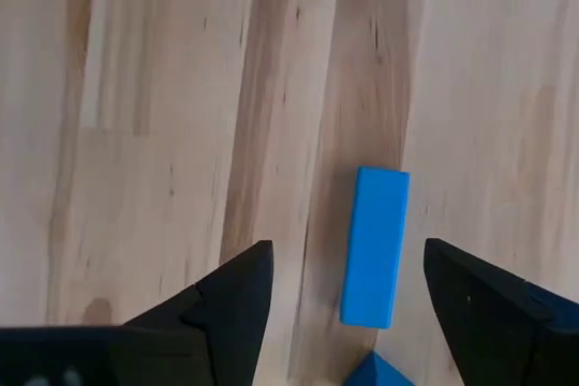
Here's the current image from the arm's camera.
**Let me know the length of the blue bar at pixel (375,247).**
about 0.075 m

**Could you tell me the width of the blue bar at pixel (375,247)?**
about 0.025 m

**Where along the depth axis is the blue bar at pixel (375,247), counting from the camera?**
about 0.164 m

